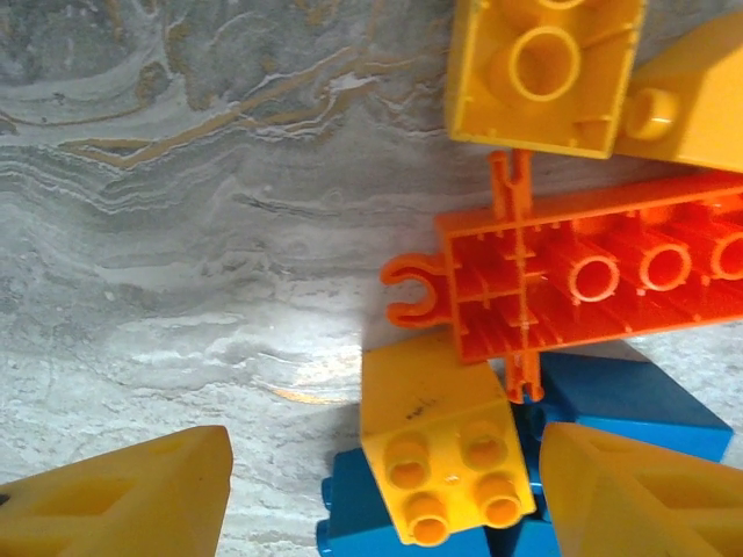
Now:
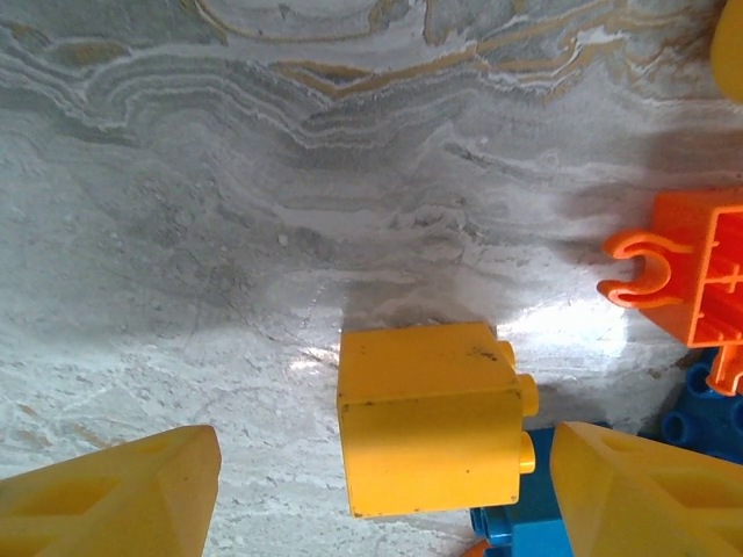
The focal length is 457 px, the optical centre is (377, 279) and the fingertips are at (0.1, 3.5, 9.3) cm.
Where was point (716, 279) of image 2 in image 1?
[469, 297]
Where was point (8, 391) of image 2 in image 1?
out of view
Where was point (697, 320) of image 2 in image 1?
[461, 337]
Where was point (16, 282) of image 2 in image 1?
out of view
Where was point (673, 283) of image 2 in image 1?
[440, 303]
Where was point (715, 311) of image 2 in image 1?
[482, 326]
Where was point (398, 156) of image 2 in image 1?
[193, 211]
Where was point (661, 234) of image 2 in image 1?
[421, 259]
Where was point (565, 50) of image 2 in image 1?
[322, 98]
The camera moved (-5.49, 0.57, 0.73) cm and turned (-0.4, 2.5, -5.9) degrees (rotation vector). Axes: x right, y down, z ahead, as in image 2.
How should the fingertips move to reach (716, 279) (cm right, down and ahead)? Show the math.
Same point in image 1: (469, 297)
Lens distortion: small
Corrected for the turn = (469, 297) rotated by (0.4, -2.5, 5.9) degrees = (446, 302)
Disparity in x = 446 - 716 = -270 px
Pixels from centre = 446 - 377 = 69 px
Depth = (focal length * move right - pixels from centre * move ahead) / disparity = (457 * (-5.49) - 69 * 0.73) / (-270) = (-2508.93 - 50.37) / (-270) = -2559.3 / (-270) = 9.5 cm
Right of the camera: about 7.2 cm
Down from the camera: about 0.0 cm
Offset = (right, down, depth) - fingertips = (7.2, 0.0, 9.5) - (0.1, 3.5, 9.3) = (7.1, -3.5, 0.2) cm
Between the fingers? no
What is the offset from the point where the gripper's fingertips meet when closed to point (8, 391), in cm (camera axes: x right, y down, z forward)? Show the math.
Same point in image 1: out of view, so can't triangulate
Depth: about 12.3 cm
Right of the camera: about -10.1 cm
Down from the camera: about 3.1 cm
Offset = (right, down, depth) - fingertips = (-10.1, 3.1, 12.3) - (0.1, 3.5, 9.3) = (-10.2, -0.4, 3.0) cm
Between the fingers? no
